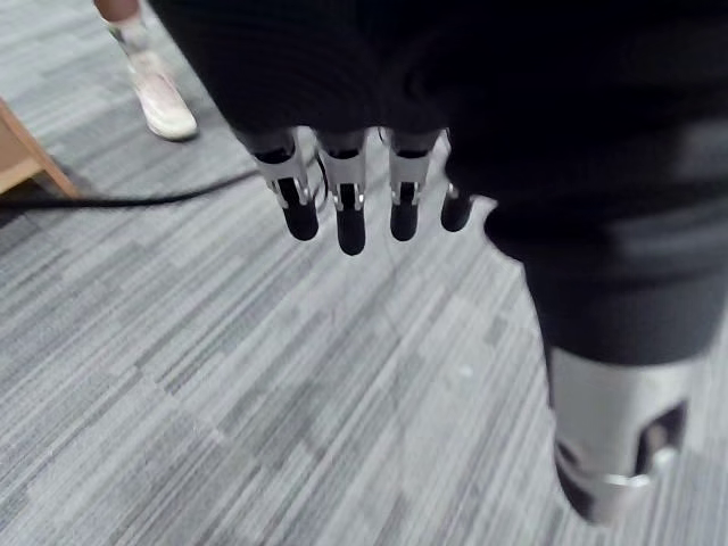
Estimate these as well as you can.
**please estimate depth for point 673,226**
10 cm

**Point to the carpet, then give the depth in centimetres.**
229,377, 57 cm

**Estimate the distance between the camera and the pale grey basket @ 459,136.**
no pale grey basket in view

